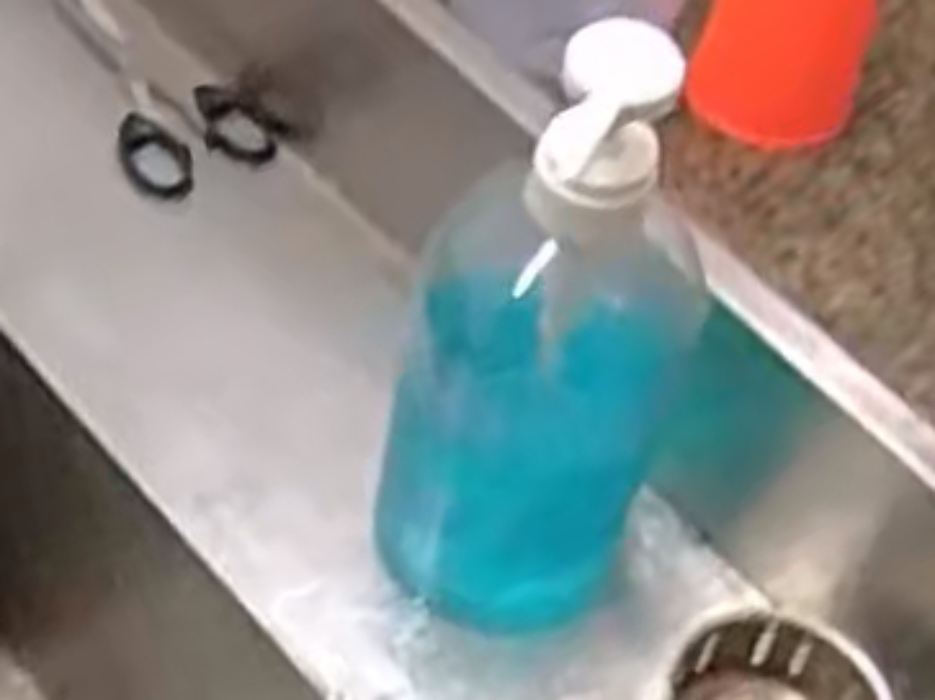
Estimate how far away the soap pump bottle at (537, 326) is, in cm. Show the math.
Edge pixels: (658, 26), (443, 619)
Actual size ≈ 20.1 cm
Size in the image = √((658 - 443)² + (619 - 26)²) = 631 px
Focal length ≈ 1800 px
Depth = focal length × actual size / size in the image = 1800 × 20.1 / 631 = 57.3 cm
